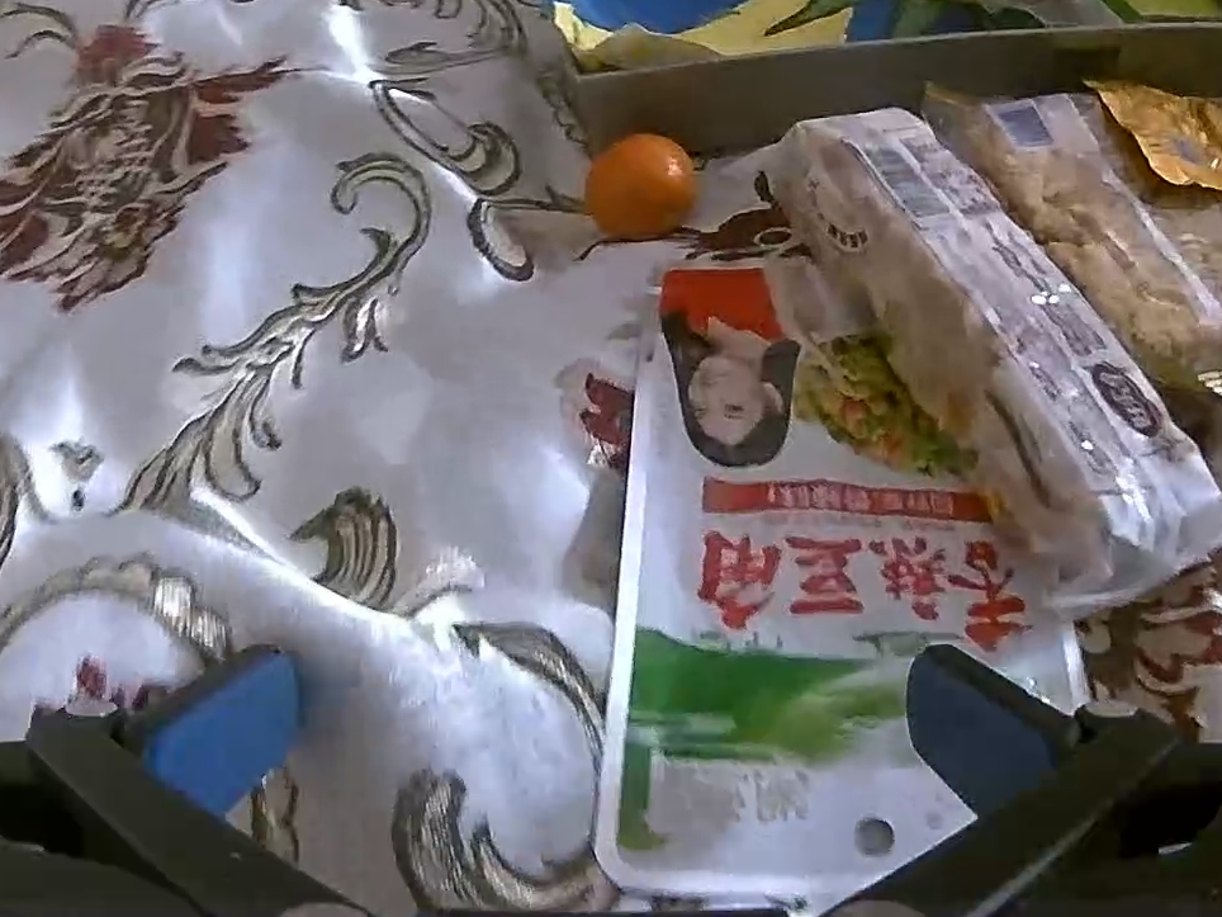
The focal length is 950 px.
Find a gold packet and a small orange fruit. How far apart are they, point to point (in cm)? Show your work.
Gold packet: at (1193, 143), depth ~ 23.2 cm
Small orange fruit: at (643, 178), depth ~ 27.3 cm
Gap across the image ~ 16.3 cm
Depth gap = 27.3 - 23.2 = 4.1 cm
Distance = sqrt(gap across the image**2 + depth gap**2) = sqrt(16.3**2 + 4.1**2) = 16.8 cm
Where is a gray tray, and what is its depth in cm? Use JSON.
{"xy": [728, 103], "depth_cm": 28.1}
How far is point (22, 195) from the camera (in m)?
0.316
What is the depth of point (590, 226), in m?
0.287
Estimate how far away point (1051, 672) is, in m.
0.171
